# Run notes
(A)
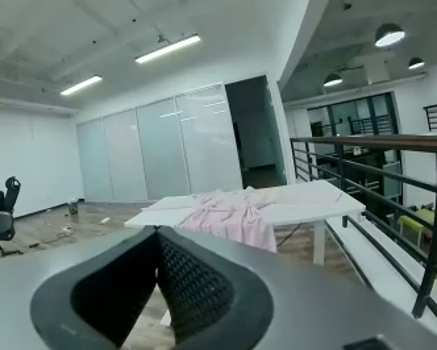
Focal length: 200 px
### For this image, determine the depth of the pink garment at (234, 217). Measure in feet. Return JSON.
{"result_ft": 3.2}

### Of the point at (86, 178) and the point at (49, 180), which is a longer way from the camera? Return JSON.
{"result": "point at (86, 178)"}

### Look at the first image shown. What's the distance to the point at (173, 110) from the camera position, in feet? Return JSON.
{"result_ft": 13.3}

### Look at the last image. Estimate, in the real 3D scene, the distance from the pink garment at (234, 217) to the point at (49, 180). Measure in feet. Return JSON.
{"result_ft": 16.1}

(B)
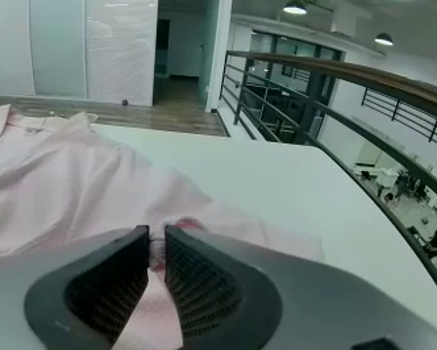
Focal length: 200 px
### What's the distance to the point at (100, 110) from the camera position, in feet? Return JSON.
{"result_ft": 7.8}

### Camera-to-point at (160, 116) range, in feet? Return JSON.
{"result_ft": 8.7}

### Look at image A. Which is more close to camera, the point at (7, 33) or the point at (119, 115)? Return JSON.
{"result": "point at (7, 33)"}

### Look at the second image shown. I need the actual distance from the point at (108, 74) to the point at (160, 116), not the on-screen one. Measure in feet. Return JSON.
{"result_ft": 3.8}

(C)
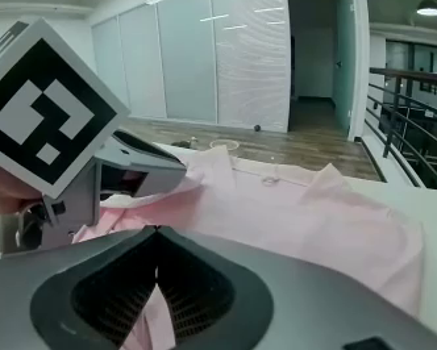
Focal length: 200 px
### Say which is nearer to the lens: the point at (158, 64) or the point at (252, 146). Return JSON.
{"result": "point at (252, 146)"}

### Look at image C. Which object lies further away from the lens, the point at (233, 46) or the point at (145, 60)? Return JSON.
{"result": "point at (145, 60)"}

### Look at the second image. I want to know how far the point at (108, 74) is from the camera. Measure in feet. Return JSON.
{"result_ft": 8.2}

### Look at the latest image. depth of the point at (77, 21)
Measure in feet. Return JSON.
{"result_ft": 10.0}

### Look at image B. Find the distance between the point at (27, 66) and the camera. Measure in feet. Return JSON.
{"result_ft": 6.6}

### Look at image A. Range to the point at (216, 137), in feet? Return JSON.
{"result_ft": 13.2}

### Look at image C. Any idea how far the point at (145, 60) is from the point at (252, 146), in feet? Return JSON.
{"result_ft": 9.1}

